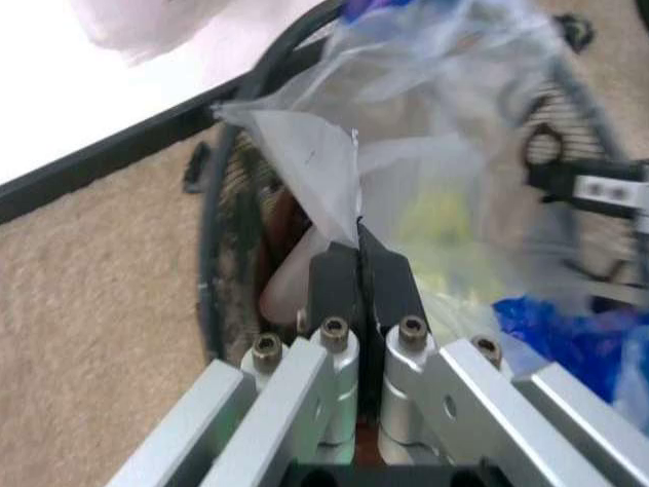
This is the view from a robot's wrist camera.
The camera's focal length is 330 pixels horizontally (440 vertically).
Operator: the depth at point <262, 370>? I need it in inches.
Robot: 3.4 in
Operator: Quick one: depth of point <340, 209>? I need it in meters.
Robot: 0.135 m
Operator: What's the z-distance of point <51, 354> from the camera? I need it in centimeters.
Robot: 40.8 cm
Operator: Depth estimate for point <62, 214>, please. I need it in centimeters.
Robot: 44.9 cm
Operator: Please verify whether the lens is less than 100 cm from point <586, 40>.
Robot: yes
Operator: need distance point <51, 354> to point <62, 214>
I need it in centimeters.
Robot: 14.1 cm
